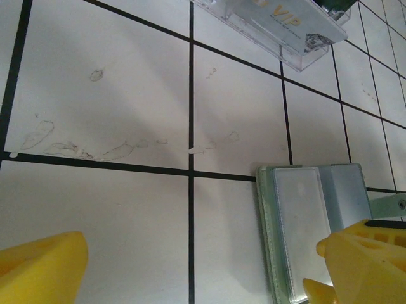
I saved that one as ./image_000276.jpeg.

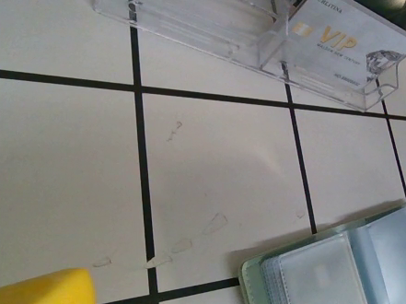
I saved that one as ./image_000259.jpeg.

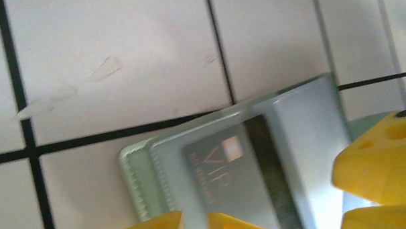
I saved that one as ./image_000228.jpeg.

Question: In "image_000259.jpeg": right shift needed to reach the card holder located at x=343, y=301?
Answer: Yes.

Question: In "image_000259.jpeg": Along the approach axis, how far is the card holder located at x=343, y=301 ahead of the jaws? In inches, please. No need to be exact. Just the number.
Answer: 3

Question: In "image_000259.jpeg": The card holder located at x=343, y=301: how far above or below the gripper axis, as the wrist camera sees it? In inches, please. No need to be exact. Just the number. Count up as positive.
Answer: -3

